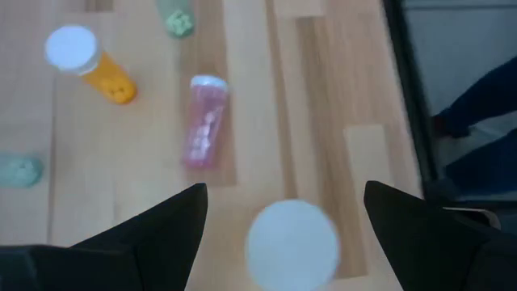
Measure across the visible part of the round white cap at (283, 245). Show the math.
Real size ≈ 4.4 cm
Edge pixels: (246, 245), (338, 245)
Size in the image = 338 − 246 = 92 px
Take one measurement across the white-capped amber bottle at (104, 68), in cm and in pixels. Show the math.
Real size ≈ 6.1 cm
Edge pixels: (50, 35), (136, 87)
Size in the image = √((136 − 50)² + (87 − 35)²) = 100 px
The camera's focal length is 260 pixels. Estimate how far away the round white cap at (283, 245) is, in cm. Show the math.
Depth = focal length × real size ÷ size in the image = 260 × 4.4 ÷ 92 = 12.4 cm
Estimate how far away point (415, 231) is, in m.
0.075
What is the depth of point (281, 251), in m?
0.123
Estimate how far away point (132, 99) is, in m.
0.200
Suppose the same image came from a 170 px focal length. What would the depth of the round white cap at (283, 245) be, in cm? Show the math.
Depth = focal length × real size ÷ size in the image = 170 × 4.4 ÷ 92 = 8.1 cm
